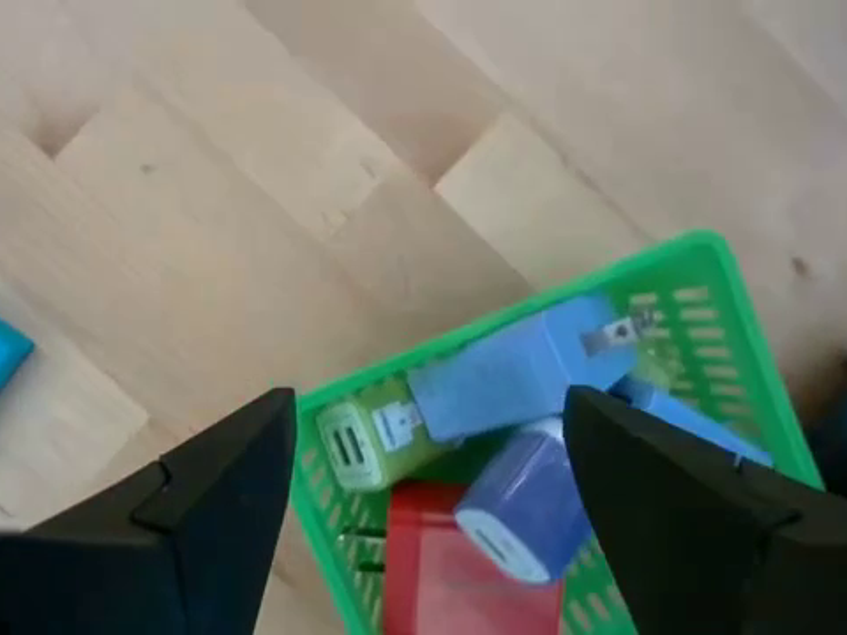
On screen, must the green basket @ (704,290) move down or up to reach the green plug @ (350,448)? -> down
in this photo, which way does the green plug @ (350,448) have to slide to end up at the green basket @ (704,290): right or left? -> right
Direction check: does moving the lavender charger @ (517,381) to the green plug @ (350,448) mean going left or right in the image? -> left
